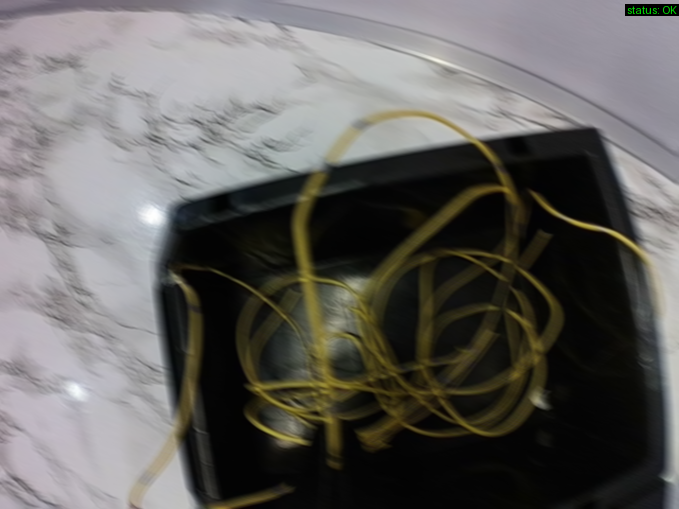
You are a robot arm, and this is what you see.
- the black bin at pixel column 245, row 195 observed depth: 0.104 m
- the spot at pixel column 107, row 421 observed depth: 0.172 m
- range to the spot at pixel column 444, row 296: 0.159 m
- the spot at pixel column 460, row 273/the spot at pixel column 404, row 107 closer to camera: the spot at pixel column 460, row 273
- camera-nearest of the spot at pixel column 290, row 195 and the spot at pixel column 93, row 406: the spot at pixel column 290, row 195
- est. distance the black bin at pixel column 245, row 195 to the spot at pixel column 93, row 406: 0.176 m
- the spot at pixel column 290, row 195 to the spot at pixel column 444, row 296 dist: 0.092 m
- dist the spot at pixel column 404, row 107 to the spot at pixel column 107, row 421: 0.249 m
